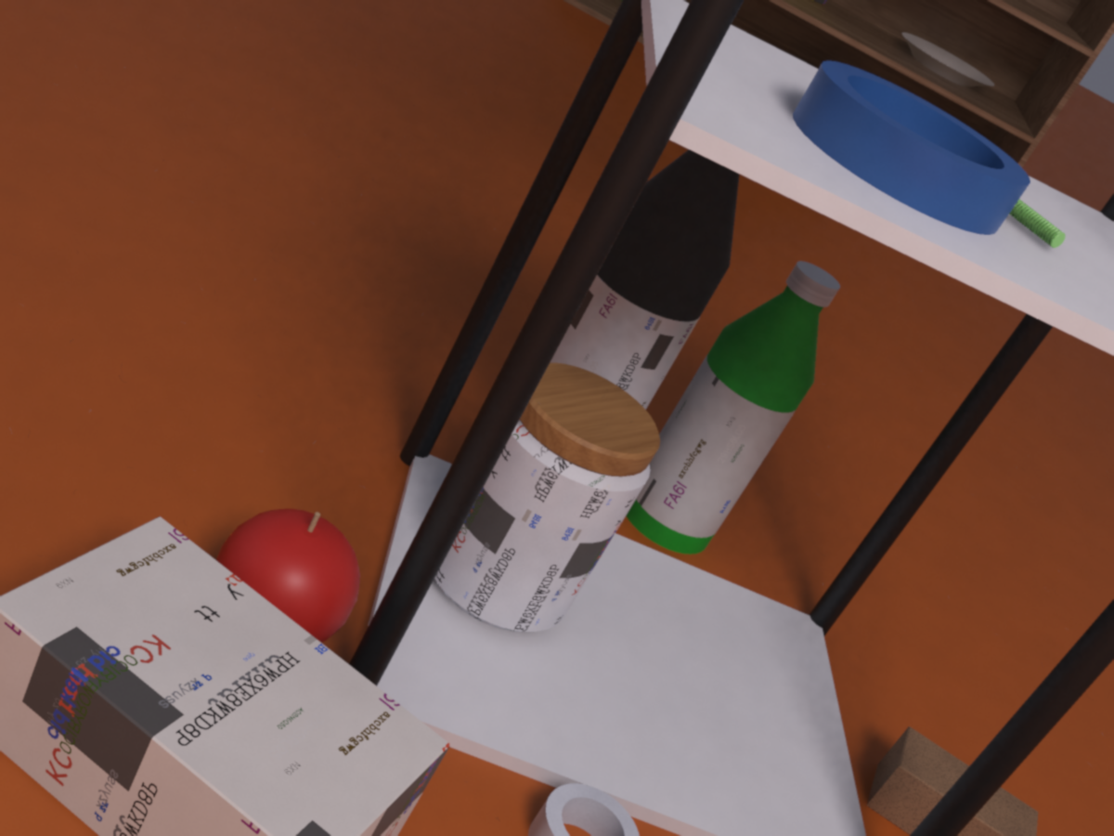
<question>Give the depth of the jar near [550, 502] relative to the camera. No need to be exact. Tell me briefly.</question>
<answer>Depth: 664 millimetres.</answer>
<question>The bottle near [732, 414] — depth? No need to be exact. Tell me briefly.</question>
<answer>About 824 millimetres from the camera.</answer>
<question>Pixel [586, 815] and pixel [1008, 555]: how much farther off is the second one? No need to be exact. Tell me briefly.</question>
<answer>485 millimetres farther.</answer>
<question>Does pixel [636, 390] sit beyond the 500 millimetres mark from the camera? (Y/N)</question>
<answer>Y</answer>
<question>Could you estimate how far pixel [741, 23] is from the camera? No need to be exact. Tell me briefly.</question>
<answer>2306 millimetres from the camera.</answer>
